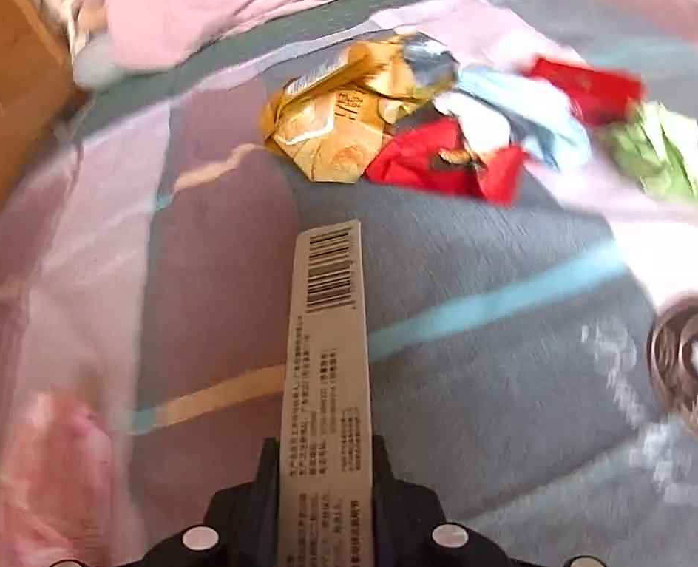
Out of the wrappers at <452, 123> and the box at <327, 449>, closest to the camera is the box.
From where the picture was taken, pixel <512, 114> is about 23.6 cm away.
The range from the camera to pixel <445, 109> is 24.9 cm.
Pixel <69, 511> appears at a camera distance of 16.9 cm.
